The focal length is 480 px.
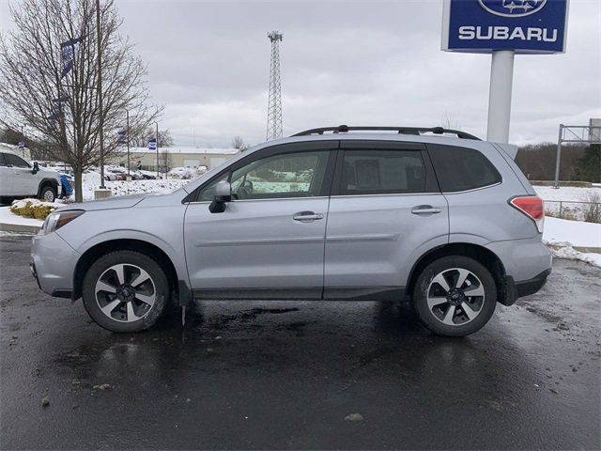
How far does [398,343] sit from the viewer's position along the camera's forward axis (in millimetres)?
4359

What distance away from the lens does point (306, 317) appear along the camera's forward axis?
511cm

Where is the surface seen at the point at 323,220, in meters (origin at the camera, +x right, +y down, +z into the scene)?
(0.21, -0.05, 4.25)

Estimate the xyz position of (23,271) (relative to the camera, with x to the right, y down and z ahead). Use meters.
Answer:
(-4.09, 0.67, 7.04)

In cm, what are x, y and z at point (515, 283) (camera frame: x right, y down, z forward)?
(196, 53, 434)

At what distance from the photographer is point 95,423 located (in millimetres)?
2951

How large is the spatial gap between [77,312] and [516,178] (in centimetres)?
468

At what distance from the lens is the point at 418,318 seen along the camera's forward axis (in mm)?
4797

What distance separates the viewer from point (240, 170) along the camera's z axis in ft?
14.6

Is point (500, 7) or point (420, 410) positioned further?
point (500, 7)

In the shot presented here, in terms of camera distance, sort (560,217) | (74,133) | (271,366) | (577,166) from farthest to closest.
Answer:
1. (577,166)
2. (560,217)
3. (74,133)
4. (271,366)

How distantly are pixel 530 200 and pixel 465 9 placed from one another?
23.8ft

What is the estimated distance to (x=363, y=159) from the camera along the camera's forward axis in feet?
14.6

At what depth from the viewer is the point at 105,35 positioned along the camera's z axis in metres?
12.2

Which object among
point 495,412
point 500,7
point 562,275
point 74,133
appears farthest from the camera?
point 74,133

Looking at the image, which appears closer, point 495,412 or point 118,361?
point 495,412

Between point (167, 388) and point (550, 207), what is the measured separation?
23.0 metres

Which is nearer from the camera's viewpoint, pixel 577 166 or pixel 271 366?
pixel 271 366

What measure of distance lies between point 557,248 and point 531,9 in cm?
497

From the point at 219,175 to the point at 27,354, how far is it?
2.22 meters

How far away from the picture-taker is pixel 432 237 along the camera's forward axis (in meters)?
4.26

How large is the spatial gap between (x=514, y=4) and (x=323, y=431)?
10060 millimetres

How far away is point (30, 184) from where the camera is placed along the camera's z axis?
1583 centimetres
